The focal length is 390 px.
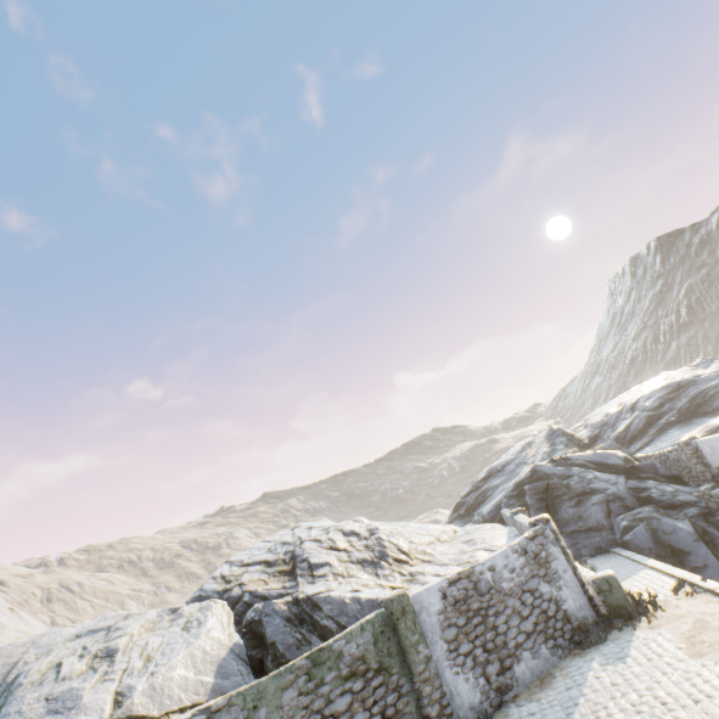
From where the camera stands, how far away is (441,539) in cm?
2401

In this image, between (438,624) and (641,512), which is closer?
(438,624)

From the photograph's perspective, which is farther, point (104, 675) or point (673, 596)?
point (673, 596)

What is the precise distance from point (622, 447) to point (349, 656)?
26.3 m

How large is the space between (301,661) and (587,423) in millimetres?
33337

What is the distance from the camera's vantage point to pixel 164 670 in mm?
10113

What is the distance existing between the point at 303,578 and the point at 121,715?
8342 millimetres

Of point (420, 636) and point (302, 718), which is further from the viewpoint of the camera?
point (420, 636)

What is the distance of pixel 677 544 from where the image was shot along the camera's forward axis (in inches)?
674

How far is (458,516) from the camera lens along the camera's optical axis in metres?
32.4

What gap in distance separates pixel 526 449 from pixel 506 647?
22.3m

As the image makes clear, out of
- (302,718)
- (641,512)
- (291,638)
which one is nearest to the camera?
(302,718)

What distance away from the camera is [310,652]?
935 centimetres

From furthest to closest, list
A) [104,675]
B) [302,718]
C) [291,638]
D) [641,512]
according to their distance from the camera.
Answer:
1. [641,512]
2. [291,638]
3. [104,675]
4. [302,718]

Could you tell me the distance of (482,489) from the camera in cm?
3086

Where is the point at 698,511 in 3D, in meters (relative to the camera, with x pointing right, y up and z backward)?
(15.16, -6.81, -17.89)

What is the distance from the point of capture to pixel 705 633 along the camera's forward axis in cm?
961

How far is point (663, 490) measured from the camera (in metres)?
19.4

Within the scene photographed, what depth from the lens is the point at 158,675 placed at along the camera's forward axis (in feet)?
32.6

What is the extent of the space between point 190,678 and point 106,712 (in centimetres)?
201

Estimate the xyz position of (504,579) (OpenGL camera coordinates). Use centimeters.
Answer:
(424, -647, -1170)

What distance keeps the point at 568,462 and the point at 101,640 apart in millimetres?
22914

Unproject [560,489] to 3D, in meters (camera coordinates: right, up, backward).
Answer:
(10.97, -7.14, -21.73)
